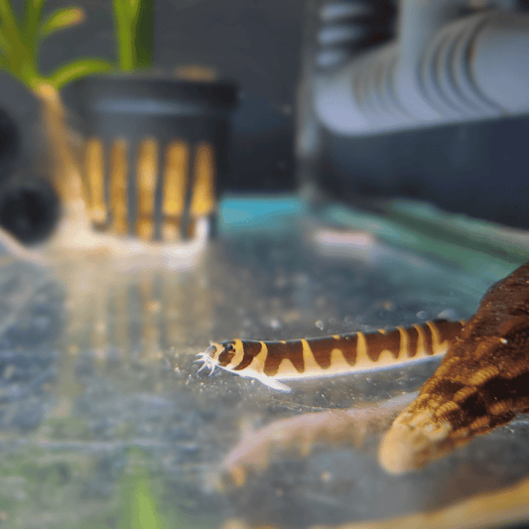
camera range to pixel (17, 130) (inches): 10.1
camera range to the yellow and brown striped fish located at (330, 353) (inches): 4.4
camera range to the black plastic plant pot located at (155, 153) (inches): 9.1
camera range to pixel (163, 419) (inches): 4.4
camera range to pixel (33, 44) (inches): 8.8
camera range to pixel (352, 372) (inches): 4.5
